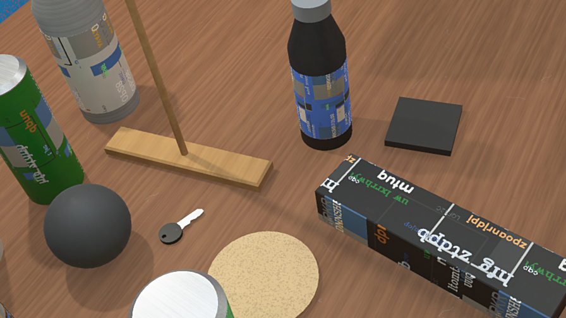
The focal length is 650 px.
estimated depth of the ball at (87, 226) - 48.1 centimetres
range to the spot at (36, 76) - 71.0 centimetres
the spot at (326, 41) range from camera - 49.9 centimetres
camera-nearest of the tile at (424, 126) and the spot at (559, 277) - the spot at (559, 277)
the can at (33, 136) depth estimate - 52.0 centimetres
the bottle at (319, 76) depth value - 51.5 centimetres
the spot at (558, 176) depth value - 52.6 centimetres
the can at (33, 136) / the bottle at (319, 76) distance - 23.3 centimetres
